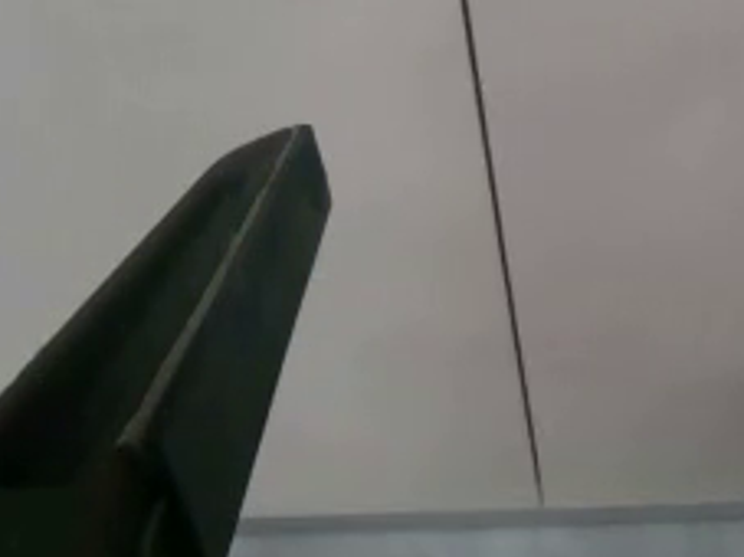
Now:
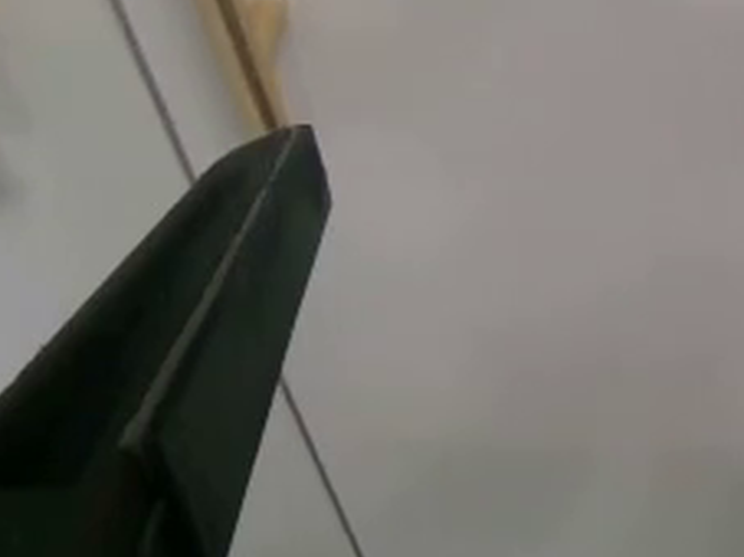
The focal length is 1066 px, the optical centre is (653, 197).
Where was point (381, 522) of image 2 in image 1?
[550, 294]
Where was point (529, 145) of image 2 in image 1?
out of view
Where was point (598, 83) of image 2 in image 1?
out of view
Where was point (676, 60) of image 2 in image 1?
out of view
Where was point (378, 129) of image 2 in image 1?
out of view
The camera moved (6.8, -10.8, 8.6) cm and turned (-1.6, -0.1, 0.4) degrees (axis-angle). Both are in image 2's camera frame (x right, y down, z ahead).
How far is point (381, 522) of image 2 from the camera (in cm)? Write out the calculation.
Match in image 1: (550, 294)
Lens distortion: small
With the camera's turn undone = (550, 294) rotated by (1.6, 0.1, -0.4) degrees = (553, 265)
Shift in y = 265 - 522 = -257 px
Pixels from centre = 265 - 197 = 68 px
Depth = (focal length × move down - pixels from centre × move ahead) / shift = (1066 × (-10.8) - 68 × 8.6) / (-257) = (-11512.8 - 584.8) / (-257) = -12097.6 / (-257) = 47.1 cm
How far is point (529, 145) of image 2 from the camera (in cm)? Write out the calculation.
Match in image 1: out of view, so can't triangulate
Estimated depth ≈ 30.5 cm
